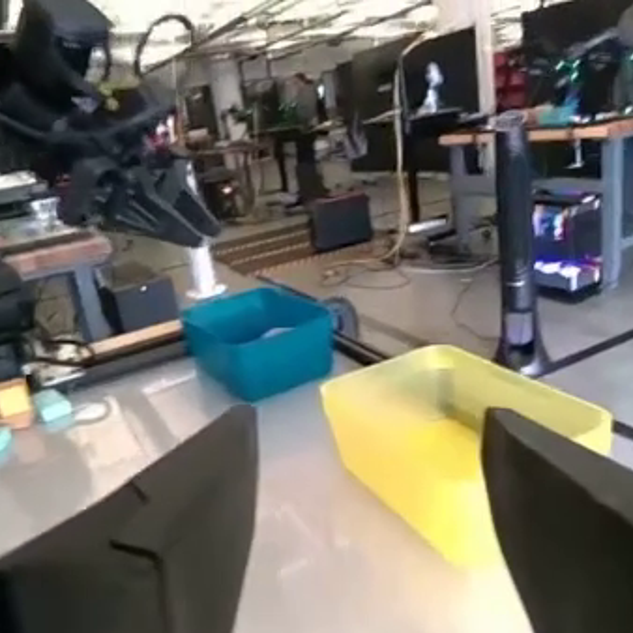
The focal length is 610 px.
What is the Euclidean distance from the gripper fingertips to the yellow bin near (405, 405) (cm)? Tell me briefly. The fingertips are 42.2 cm from the yellow bin near (405, 405).
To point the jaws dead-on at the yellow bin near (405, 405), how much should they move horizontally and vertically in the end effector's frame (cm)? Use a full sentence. The gripper should go 7.3 cm to the right and 18.4 cm down.
